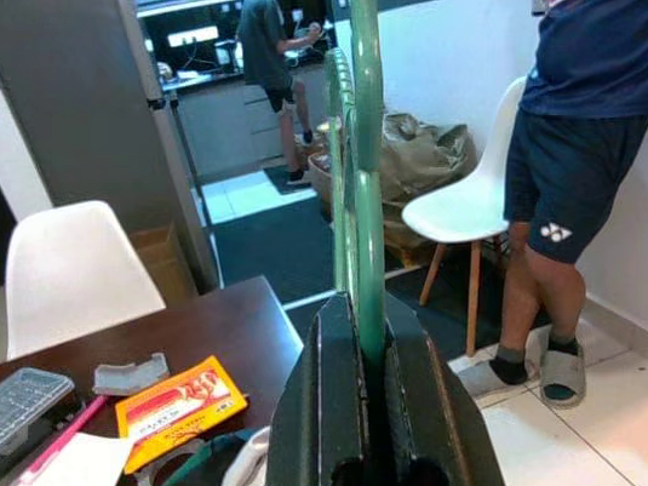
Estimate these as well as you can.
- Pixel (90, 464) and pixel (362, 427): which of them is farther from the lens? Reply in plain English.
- Out of pixel (90, 464) and pixel (362, 427), the one further from the camera is pixel (90, 464).
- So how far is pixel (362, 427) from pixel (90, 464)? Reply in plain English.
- The real-world distance between pixel (362, 427) and pixel (90, 464) is approximately 50.5 centimetres.
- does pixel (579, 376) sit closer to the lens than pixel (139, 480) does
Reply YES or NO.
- NO
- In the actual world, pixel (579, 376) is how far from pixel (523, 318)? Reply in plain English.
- The estimated distance from pixel (523, 318) to pixel (579, 376) is 21.7 centimetres.
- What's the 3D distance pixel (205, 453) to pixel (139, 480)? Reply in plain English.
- Between pixel (205, 453) and pixel (139, 480), the distance is 6.4 centimetres.
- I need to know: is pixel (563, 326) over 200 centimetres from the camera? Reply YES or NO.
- NO
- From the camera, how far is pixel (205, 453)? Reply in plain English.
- From the lens, pixel (205, 453) is about 43.9 centimetres away.
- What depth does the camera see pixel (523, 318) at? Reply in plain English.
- As far as I can tell, pixel (523, 318) is 138.0 centimetres from the camera.
